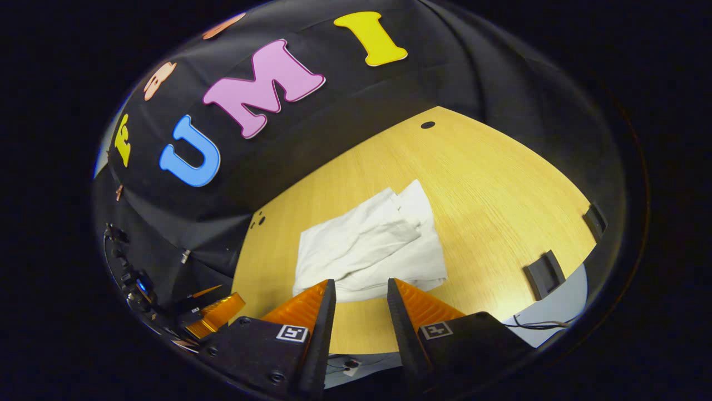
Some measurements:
[request] Point [473, 294] or point [362, 79], farther from camera?
[reply] point [362, 79]
[request] Could you work out the distance between point [373, 130] and point [362, 79]?
[reply] 236 millimetres
[request] From the camera, how far is point [305, 201]?
[reply] 628 millimetres
[request] What's the depth to point [322, 206]?
[reply] 548 millimetres
[request] Range to point [374, 130]?
[reply] 639 millimetres
[request] In this photo, does point [373, 130] lie less than 300 millimetres from the point the shot was taken from? (Y/N)
[reply] N
[request] Looking at this photo, what's the depth of point [484, 309]?
[reply] 164 millimetres
